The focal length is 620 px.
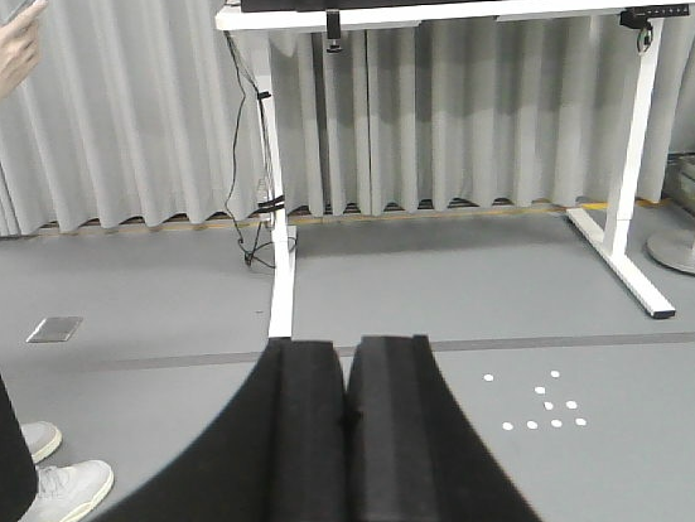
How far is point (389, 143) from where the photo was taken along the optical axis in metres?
2.206

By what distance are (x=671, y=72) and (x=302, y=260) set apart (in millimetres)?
1410

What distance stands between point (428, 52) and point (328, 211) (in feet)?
2.208

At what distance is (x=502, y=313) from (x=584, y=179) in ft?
2.823

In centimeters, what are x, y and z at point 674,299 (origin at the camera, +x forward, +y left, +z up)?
(177.8, -92.1, -10.7)

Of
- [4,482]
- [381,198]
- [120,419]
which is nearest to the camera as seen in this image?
[4,482]

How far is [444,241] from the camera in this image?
214.6cm

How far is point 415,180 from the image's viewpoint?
7.439ft

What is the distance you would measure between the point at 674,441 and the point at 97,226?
6.470 ft

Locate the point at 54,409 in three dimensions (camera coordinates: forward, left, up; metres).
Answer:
(1.477, 0.682, -0.344)

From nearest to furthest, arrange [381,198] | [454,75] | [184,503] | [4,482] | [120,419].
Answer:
1. [184,503]
2. [4,482]
3. [120,419]
4. [454,75]
5. [381,198]

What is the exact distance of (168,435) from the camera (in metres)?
1.382

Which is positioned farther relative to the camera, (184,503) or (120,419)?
(120,419)

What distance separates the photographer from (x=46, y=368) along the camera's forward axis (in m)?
1.613

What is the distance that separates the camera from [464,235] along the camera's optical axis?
218.9 centimetres

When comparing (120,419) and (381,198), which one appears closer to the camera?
(120,419)

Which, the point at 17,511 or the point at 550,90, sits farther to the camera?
the point at 550,90

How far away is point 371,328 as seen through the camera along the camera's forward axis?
1.693m

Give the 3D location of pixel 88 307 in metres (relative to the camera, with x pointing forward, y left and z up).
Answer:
(1.860, 0.768, -0.136)

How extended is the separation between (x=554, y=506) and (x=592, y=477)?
0.111m

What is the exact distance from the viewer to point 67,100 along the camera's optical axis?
212.7 cm

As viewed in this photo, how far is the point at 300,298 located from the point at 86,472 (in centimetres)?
79.6

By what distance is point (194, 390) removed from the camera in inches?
59.50
